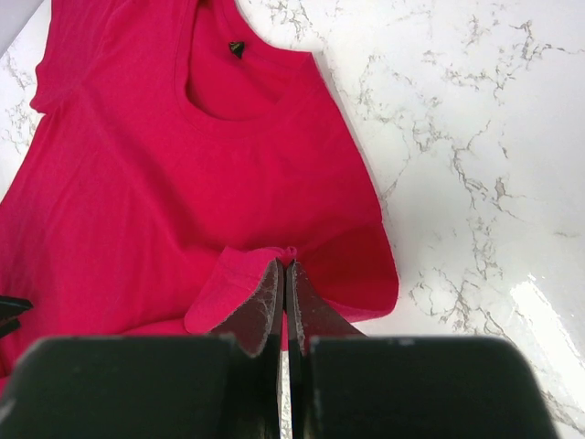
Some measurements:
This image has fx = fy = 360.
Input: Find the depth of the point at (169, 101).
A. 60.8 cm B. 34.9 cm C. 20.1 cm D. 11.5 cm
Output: B.
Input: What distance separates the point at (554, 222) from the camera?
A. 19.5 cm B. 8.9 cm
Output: A.
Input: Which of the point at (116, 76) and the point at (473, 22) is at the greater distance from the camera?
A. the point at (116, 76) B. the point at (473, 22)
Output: A.
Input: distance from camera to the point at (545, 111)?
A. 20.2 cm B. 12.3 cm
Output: A.
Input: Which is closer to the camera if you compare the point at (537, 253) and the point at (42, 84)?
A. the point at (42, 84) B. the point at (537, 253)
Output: B.
